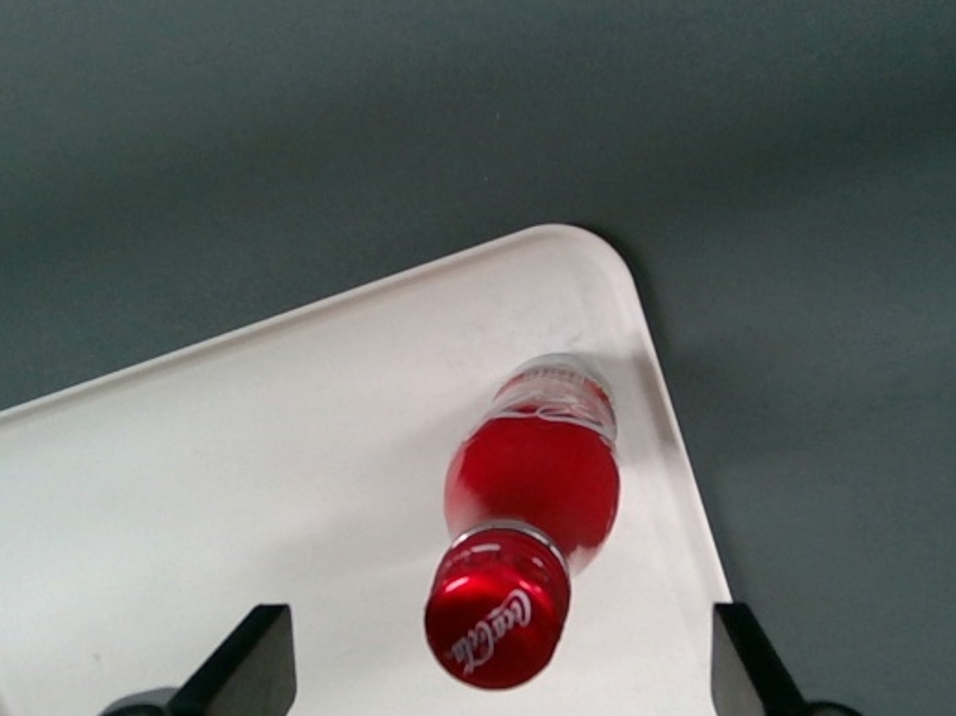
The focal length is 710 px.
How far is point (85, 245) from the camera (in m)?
0.309
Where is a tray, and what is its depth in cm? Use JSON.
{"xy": [233, 473], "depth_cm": 32.2}
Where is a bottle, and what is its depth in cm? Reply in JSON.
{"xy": [533, 483], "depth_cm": 18.3}
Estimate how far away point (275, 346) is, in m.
0.312
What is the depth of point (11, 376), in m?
0.322
